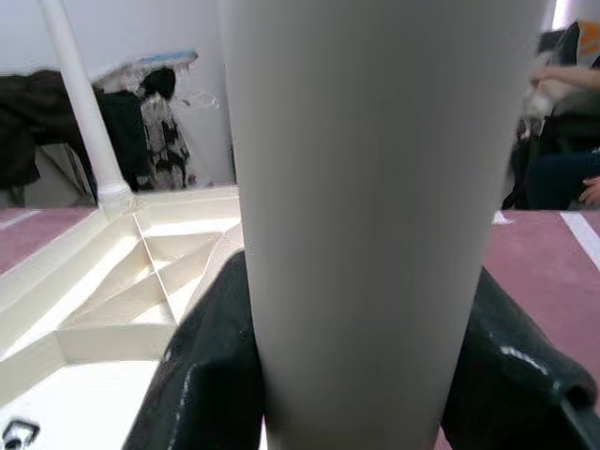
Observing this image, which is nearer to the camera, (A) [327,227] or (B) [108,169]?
(A) [327,227]

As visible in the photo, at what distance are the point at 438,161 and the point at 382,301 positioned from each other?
0.068 ft

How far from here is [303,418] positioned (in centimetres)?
6.2

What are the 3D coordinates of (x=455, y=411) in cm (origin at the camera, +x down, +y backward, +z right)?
(3.1, -6.2, 2.5)

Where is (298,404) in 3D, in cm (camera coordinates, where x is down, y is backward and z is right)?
(3.0, -6.1, 0.0)

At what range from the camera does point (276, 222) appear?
53mm

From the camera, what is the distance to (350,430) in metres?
0.06

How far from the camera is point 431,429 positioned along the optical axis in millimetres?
64

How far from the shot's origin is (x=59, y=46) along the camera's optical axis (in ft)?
1.74

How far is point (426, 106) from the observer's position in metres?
0.05

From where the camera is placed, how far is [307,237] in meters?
0.05

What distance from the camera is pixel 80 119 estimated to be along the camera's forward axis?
0.58 m

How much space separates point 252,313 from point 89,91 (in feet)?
2.09

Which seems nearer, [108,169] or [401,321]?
[401,321]

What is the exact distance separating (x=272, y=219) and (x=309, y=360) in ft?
0.07

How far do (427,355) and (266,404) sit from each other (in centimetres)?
2.9

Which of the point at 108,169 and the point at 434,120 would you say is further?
the point at 108,169

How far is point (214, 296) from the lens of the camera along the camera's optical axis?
6.5 centimetres

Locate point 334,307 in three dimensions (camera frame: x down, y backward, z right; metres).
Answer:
(0.012, -0.053, 0.005)
